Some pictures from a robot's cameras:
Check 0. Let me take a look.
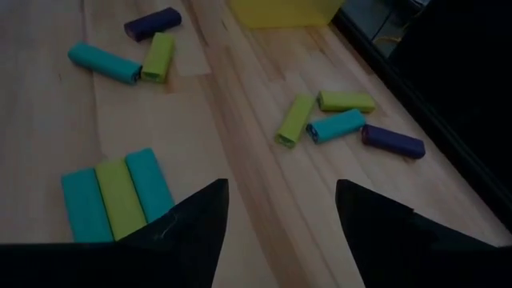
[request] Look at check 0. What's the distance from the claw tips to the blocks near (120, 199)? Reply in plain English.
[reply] 6.3 inches away.
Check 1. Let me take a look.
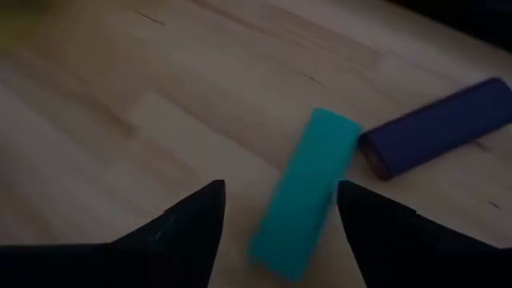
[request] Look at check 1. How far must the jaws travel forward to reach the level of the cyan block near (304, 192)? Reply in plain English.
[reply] Roughly 0.3 inches.
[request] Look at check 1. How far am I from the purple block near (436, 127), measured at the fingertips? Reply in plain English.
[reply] Something like 3.2 inches.
